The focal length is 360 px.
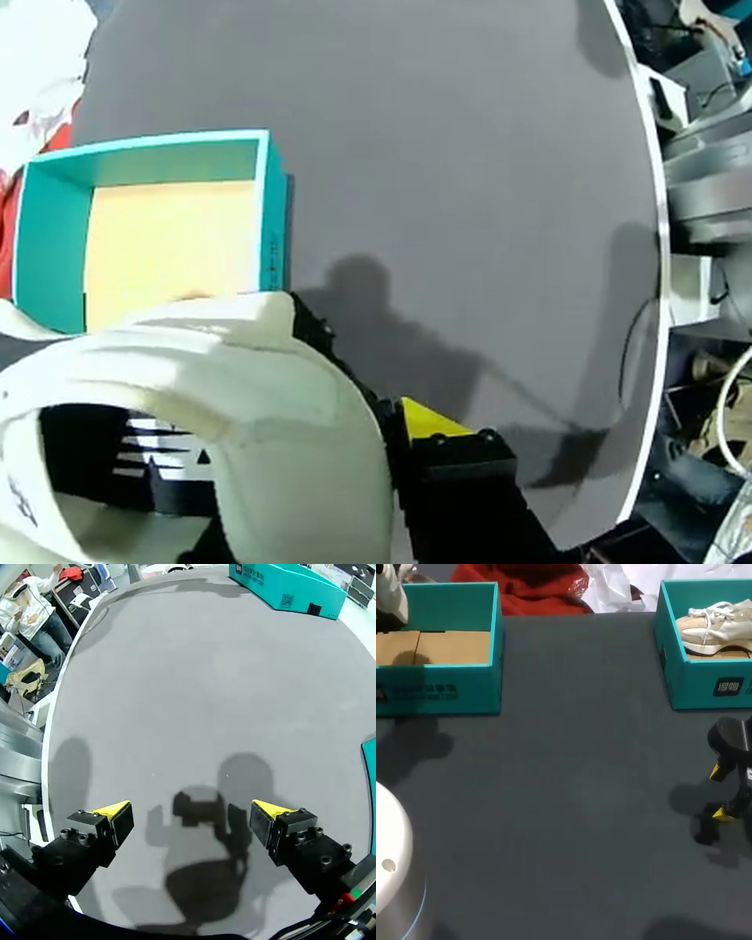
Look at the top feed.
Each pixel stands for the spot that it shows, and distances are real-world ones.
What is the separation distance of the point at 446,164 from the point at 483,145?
6.4 cm

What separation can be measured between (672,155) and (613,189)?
0.494m

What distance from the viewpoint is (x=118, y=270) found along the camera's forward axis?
0.376 m

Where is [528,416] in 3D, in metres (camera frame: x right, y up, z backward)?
(0.213, -0.193, -0.456)

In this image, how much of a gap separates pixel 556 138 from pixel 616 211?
15.5 cm

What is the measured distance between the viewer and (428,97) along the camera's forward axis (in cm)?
43.6

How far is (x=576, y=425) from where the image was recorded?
46.9 cm

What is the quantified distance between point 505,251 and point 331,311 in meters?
0.234

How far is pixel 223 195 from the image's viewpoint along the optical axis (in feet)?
1.295

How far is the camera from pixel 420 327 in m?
0.435

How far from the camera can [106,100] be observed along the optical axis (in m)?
0.375

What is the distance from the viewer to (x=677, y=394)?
135.4 cm

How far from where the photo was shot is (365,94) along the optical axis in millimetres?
426

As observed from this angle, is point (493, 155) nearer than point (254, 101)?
No

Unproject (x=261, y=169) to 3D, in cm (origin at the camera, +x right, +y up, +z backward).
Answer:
(-9.4, 9.1, -27.5)

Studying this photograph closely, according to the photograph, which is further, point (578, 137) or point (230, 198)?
point (578, 137)

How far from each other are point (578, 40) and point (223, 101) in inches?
24.24

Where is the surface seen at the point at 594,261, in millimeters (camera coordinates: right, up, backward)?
(326, 28, -470)

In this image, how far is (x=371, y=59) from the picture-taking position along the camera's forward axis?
0.426m

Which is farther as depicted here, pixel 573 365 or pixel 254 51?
pixel 573 365

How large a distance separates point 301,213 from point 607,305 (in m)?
0.465
